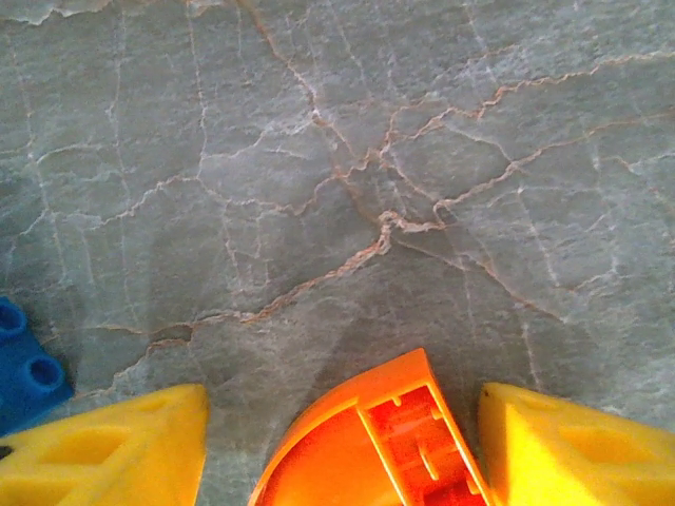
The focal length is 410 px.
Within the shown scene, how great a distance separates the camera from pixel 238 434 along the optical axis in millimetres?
101

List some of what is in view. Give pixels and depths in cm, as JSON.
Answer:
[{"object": "curved orange lego", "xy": [359, 443], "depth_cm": 9.0}]

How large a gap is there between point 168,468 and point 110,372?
0.043 meters

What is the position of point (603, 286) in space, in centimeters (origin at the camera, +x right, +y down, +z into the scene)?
(5.7, 0.8, 8.9)

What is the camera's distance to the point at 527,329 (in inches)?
3.59

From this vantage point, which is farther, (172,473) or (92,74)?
(92,74)

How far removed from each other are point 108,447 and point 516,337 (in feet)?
0.275

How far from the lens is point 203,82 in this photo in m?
0.096

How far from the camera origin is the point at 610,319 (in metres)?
0.089

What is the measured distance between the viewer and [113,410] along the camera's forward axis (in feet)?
0.251

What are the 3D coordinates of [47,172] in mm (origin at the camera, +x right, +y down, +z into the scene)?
(-73, -19, 102)

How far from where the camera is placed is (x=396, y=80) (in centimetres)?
9.1

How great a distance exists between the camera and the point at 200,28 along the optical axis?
9.5cm

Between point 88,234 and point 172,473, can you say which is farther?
point 88,234

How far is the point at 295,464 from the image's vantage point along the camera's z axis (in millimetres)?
93

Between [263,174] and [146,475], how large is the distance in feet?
0.207

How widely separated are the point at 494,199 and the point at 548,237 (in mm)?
14
